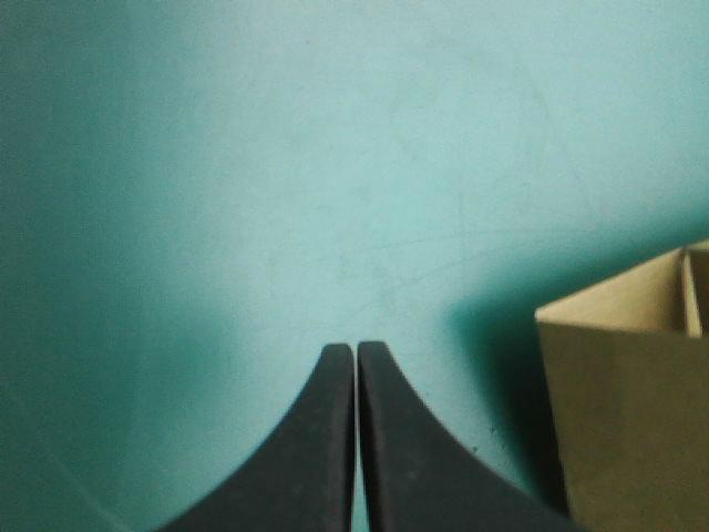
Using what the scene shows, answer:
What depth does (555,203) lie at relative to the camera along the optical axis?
0.322 m

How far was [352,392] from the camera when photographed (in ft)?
0.319

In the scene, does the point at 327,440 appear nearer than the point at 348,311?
Yes

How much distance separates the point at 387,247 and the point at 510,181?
87 mm

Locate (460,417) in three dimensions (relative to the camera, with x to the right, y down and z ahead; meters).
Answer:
(0.058, 0.094, 0.289)

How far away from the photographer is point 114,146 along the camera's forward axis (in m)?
0.242

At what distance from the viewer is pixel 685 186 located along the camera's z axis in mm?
355

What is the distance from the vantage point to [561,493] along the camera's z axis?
305mm

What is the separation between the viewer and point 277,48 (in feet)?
0.891

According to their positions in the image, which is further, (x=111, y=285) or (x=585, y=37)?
(x=585, y=37)

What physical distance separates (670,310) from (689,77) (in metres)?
0.157

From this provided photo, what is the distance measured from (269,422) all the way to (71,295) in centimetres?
10.3

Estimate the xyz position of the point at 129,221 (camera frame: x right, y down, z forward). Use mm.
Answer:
(-97, -8, 241)

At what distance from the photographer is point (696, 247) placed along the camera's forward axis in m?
0.335

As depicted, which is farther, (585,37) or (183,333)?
(585,37)

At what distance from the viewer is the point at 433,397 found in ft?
0.932

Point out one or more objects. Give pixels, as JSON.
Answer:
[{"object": "box", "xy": [626, 411]}]

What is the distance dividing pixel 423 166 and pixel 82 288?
0.573 feet
